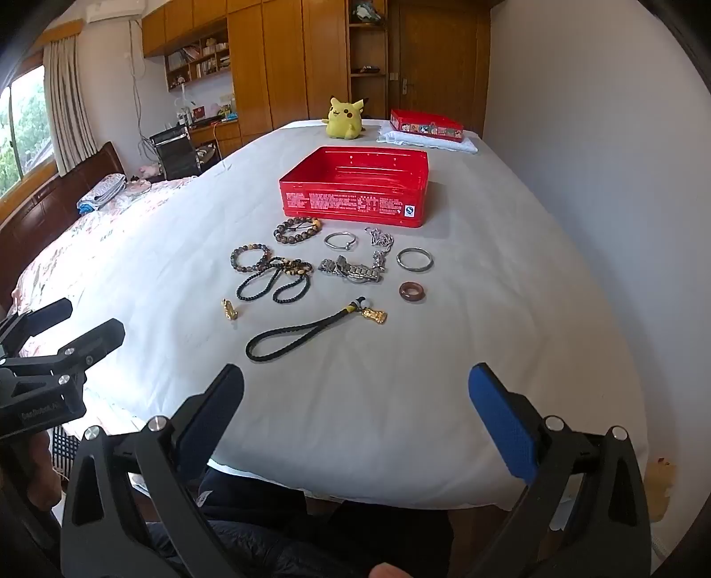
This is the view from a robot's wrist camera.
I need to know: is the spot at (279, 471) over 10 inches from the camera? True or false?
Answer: False
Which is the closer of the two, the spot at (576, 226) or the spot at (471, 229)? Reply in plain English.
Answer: Looking at the spot at (576, 226) and the spot at (471, 229), the camera sits closer to the spot at (471, 229).
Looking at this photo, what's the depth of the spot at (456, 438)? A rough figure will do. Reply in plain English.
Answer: The estimated depth of the spot at (456, 438) from the camera is 8 inches.
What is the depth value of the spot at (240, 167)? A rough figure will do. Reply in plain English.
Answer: The depth of the spot at (240, 167) is 28 inches.
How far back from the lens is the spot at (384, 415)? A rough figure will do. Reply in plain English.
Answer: Relative to the camera, the spot at (384, 415) sits at a depth of 9 inches.
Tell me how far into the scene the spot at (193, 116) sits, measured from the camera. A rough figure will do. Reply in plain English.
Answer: The image puts the spot at (193, 116) at a depth of 97 inches.
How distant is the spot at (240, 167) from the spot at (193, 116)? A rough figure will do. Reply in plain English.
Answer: A string stretched from the spot at (193, 116) to the spot at (240, 167) would measure 121 inches.
